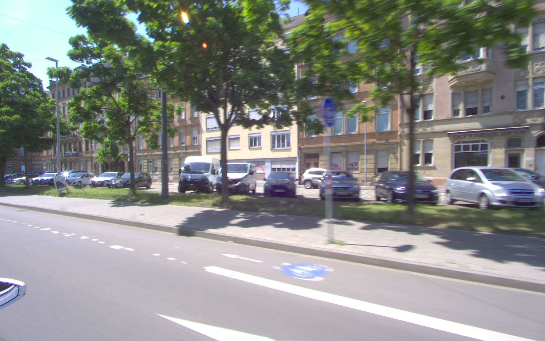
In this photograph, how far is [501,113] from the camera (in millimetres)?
19430

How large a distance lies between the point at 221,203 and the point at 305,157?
1802cm

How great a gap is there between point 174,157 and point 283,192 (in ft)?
92.3

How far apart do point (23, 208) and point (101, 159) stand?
37002mm

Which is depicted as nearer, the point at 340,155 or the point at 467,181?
the point at 467,181

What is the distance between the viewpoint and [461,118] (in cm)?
2082

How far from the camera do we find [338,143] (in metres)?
26.2

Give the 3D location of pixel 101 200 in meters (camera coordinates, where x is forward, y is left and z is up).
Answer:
(15.13, 9.29, -1.28)

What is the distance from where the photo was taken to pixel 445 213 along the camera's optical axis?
8951 millimetres

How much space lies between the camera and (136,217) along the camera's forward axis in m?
9.73

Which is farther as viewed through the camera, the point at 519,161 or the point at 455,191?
the point at 519,161

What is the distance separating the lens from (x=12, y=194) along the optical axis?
837 inches

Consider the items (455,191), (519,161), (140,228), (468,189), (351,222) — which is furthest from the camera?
(519,161)

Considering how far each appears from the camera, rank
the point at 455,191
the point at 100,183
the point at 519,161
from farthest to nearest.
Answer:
1. the point at 100,183
2. the point at 519,161
3. the point at 455,191

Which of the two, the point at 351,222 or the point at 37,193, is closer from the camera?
the point at 351,222

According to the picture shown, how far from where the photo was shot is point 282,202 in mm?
12240

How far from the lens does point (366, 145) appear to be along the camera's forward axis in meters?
24.8

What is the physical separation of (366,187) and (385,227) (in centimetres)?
1813

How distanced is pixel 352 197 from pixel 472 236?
20.3ft

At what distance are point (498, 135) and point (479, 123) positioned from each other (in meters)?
1.44

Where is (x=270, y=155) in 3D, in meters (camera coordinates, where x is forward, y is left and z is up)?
(30.16, 0.22, 2.15)

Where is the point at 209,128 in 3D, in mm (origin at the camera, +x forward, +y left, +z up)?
(35225, 7971, 5701)

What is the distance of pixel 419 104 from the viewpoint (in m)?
7.76
